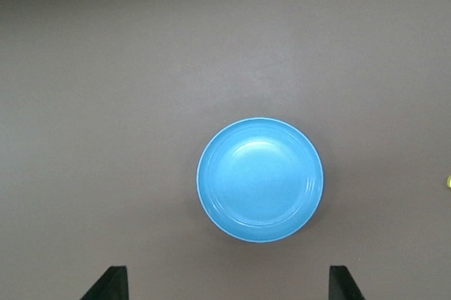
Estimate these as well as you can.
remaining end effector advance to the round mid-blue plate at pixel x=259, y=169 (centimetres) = 38.8
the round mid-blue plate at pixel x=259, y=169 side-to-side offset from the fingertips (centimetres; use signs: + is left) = -2.3
